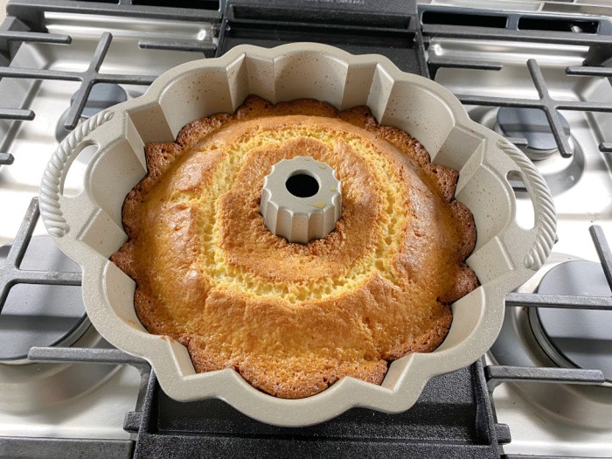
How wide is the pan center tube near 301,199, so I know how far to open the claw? Approximately 5.0 cm
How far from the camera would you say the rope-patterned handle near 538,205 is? Approximately 39.6 cm
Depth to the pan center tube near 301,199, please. Approximately 39.6 cm
